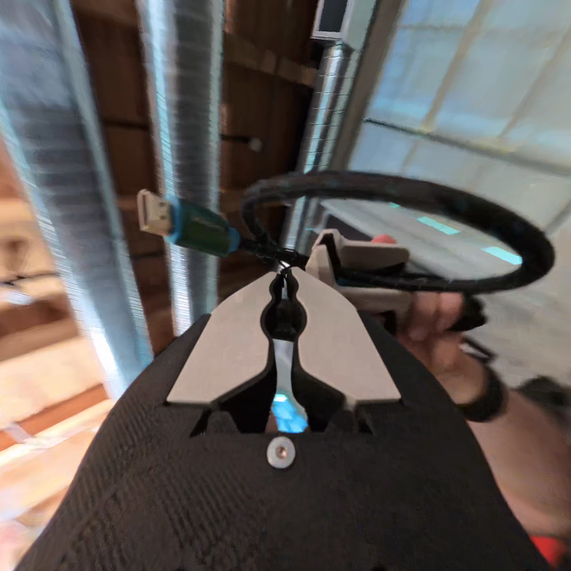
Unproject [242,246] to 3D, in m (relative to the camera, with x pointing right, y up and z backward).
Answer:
(-0.021, 0.020, -0.119)

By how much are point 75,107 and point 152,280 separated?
1.888 metres

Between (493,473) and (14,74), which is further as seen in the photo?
(14,74)

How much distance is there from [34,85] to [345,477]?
1.909 meters

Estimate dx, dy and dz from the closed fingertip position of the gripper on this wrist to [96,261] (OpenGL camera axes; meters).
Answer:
(-1.389, 0.170, -1.620)

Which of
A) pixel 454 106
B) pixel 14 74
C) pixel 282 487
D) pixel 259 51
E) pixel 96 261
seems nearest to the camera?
pixel 282 487

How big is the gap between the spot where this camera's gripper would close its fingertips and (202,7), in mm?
1935

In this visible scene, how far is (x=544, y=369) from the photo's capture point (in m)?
2.102

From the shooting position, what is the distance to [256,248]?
12.7 cm

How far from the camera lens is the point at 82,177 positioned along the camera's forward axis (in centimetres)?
145.5

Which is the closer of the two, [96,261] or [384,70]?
[96,261]

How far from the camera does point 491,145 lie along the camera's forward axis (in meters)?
2.081

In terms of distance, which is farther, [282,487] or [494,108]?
[494,108]

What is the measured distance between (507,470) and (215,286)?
2566 millimetres

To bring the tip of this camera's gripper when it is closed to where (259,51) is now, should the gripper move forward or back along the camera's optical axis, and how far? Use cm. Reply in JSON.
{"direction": "forward", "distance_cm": 181.2}

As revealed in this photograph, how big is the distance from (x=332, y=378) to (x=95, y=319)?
2527mm

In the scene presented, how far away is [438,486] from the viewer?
0.045 meters

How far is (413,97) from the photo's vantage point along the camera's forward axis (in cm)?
238.1

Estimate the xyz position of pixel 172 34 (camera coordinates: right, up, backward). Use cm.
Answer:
(-60.3, 134.4, -128.4)

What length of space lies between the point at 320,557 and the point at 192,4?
201.8 cm

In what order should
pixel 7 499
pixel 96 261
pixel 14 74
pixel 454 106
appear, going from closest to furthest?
pixel 14 74 < pixel 96 261 < pixel 454 106 < pixel 7 499

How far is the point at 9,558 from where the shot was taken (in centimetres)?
230.0

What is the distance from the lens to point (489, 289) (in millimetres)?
95

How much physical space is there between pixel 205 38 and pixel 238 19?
1.013 metres

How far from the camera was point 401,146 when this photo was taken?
258.0 centimetres

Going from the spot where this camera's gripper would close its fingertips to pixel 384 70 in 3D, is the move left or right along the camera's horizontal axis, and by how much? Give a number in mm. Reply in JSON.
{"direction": "right", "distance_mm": 1027}

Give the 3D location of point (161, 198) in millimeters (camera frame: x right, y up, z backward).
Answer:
(-43, 30, -83)
